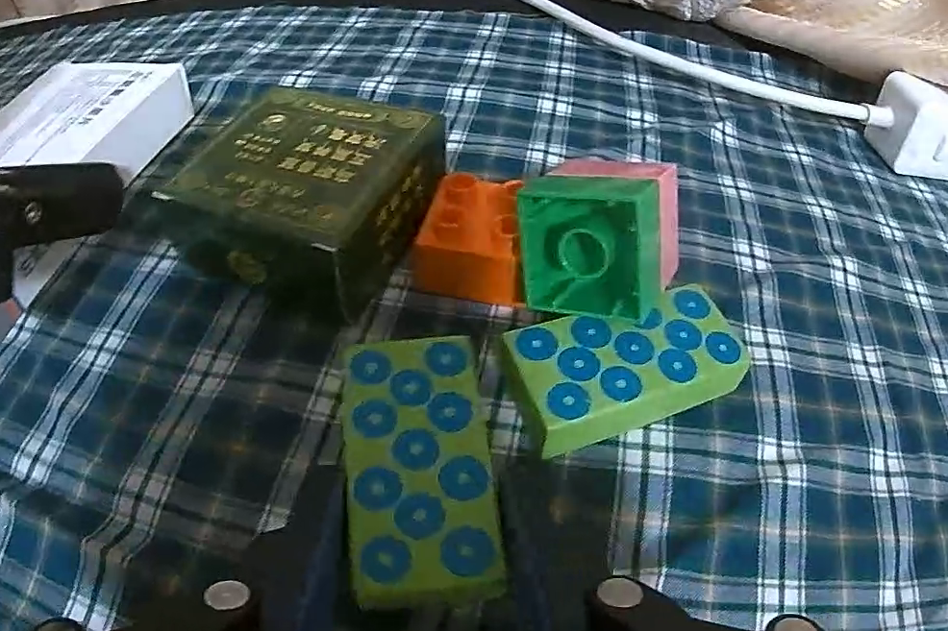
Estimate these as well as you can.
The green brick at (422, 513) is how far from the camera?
The depth is 0.108 metres.
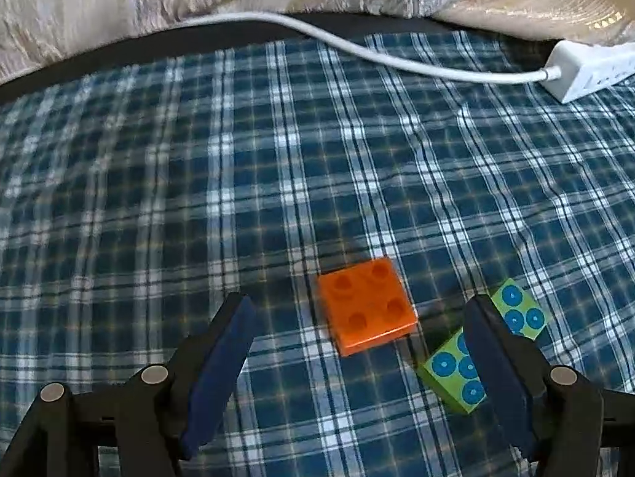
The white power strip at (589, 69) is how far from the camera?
The depth is 0.241 metres.
